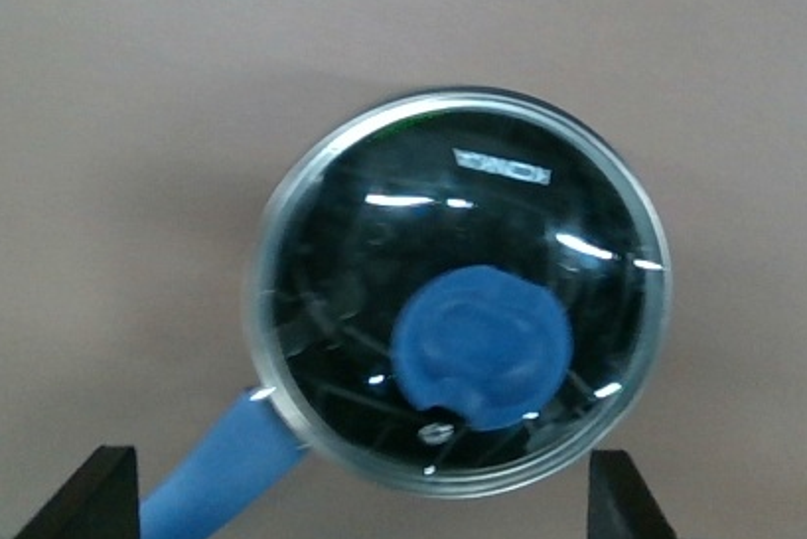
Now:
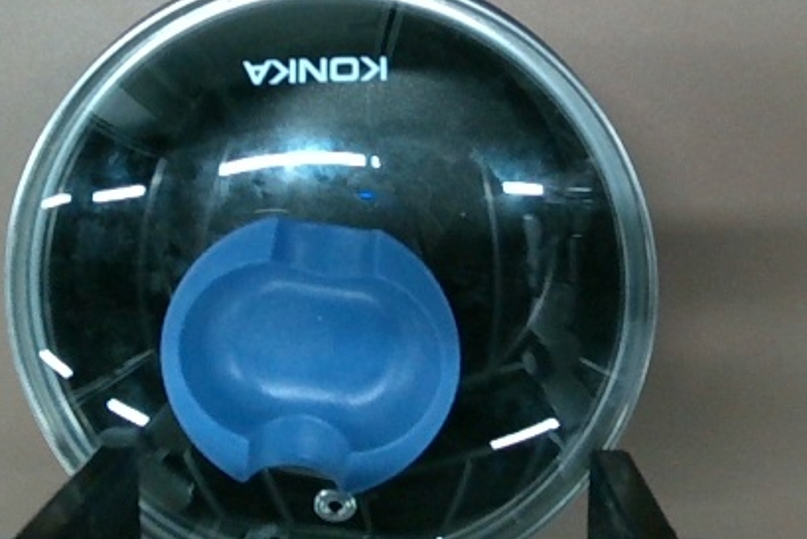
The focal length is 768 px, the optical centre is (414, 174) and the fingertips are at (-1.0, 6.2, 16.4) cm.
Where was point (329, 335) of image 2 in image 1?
[489, 337]
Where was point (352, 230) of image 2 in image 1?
[527, 282]
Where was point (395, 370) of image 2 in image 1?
[523, 365]
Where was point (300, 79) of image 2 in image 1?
[489, 170]
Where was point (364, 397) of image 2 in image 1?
[499, 376]
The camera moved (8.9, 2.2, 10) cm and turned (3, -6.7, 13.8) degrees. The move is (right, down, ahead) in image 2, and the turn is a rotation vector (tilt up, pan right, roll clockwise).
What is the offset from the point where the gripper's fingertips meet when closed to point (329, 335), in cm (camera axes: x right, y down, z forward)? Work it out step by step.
Match in image 1: (489, 337)
Lens distortion: small
With the camera's turn undone = (489, 337) rotated by (-3, 6.7, -13.8) degrees = (625, 349)
Parallax in x = 625 - 329 = 296 px
Pixels from centre = 625 - 414 = 211 px
Depth = (focal length * move right - pixels from centre * move ahead) / parallax = (768 * 8.9 - 211 * 10) / 296 = (6835.2 - 2110) / 296 = 4725.2 / 296 = 16.0 cm
Right of the camera = (x - centre x) * depth / focal length = (329 - 414) * 16.0 / 768 = -1.8 cm
Down from the camera = (y - centre y) * depth / focal length = (335 - 174) * 16.0 / 768 = 3.4 cm
From the fingertips = (right, down, depth) - fingertips = (-1.8, 3.4, 16.0) - (-1.0, 6.2, 16.4) = (-0.8, -2.8, -0.4) cm
If I closed now, would that point be between the fingertips? no
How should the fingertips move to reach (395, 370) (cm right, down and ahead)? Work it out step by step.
Match in image 1: (523, 365)
Lens distortion: small
With the camera's turn undone = (523, 365) rotated by (-3, 6.7, -13.8) degrees = (668, 370)
Parallax in x = 668 - 395 = 273 px
Pixels from centre = 668 - 414 = 254 px
Depth = (focal length * move right - pixels from centre * move ahead) / parallax = (768 * 8.9 - 254 * 10) / 273 = (6835.2 - 2540) / 273 = 4295.2 / 273 = 15.7 cm
Right of the camera = (x - centre x) * depth / focal length = (395 - 414) * 15.7 / 768 = -0.4 cm
Down from the camera = (y - centre y) * depth / focal length = (370 - 174) * 15.7 / 768 = 4.0 cm
From the fingertips = (right, down, depth) - fingertips = (-0.4, 4.0, 15.7) - (-1.0, 6.2, 16.4) = (0.6, -2.2, -0.7) cm
If I closed now, would that point be between the fingertips? no
